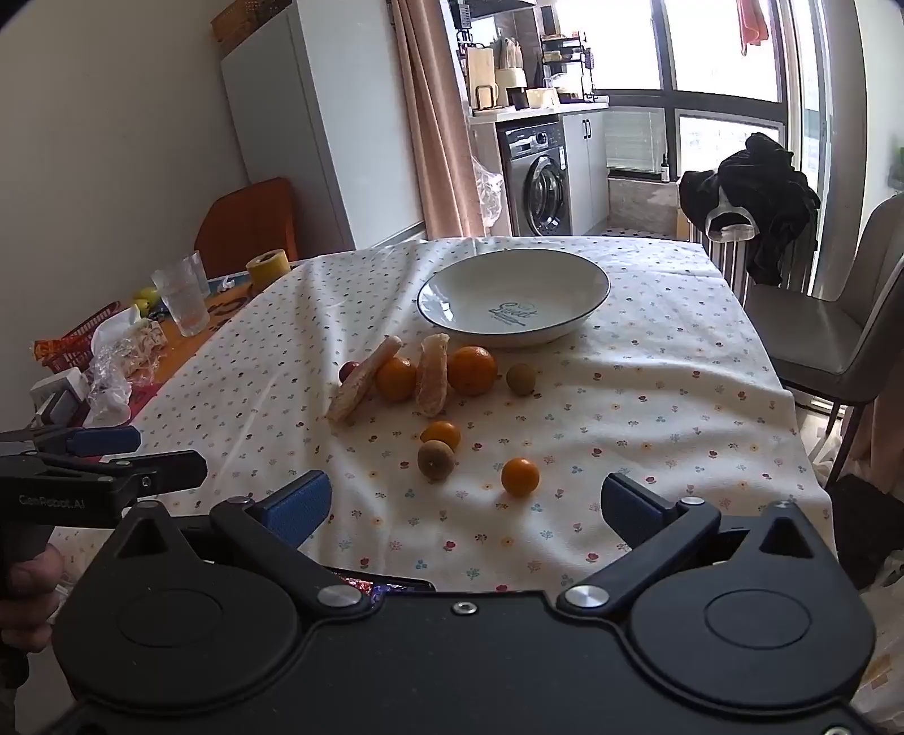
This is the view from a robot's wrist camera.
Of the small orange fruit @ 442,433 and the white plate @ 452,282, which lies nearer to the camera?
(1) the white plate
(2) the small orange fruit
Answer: 2
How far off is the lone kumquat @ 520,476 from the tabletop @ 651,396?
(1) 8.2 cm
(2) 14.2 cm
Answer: 2
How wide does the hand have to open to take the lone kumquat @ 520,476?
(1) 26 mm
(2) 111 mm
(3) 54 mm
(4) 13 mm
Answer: 1
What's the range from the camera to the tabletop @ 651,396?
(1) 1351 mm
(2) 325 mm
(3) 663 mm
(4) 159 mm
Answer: 2
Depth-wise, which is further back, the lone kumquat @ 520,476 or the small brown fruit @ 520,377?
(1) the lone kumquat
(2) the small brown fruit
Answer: 2
